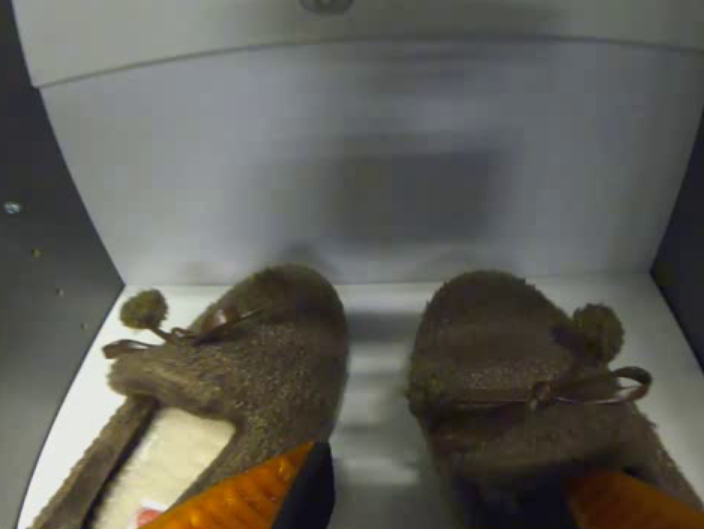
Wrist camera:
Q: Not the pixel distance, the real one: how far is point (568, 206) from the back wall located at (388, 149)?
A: 0.103 meters
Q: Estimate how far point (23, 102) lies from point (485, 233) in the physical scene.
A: 0.275 meters
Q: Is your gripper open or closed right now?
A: It's open.
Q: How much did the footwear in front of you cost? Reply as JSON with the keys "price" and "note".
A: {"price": null, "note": "The price can't be told from the photo."}
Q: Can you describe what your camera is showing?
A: A pair of fuzzy brown slippers with bows and pom-poms sits on a white surface between dark side panels, with orange gripper fingers at the bottom edge.
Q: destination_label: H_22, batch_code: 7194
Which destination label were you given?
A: H_22
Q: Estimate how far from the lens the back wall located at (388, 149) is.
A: 0.231 meters
